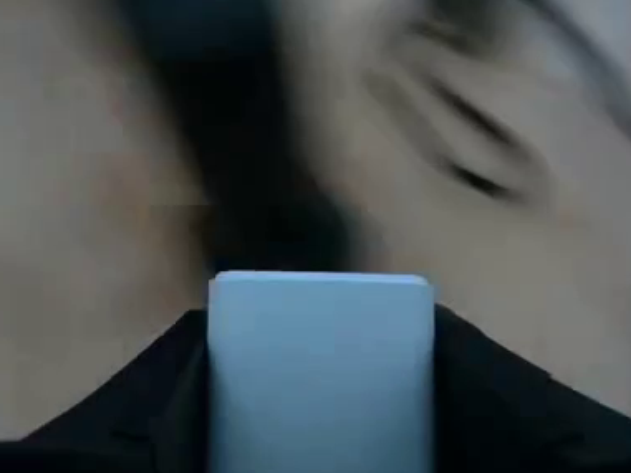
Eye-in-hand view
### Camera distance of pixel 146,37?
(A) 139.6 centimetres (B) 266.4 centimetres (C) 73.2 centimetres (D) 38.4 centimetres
(D) 38.4 centimetres

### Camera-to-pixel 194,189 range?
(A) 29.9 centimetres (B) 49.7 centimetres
(A) 29.9 centimetres

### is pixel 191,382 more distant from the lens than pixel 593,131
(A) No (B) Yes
(A) No

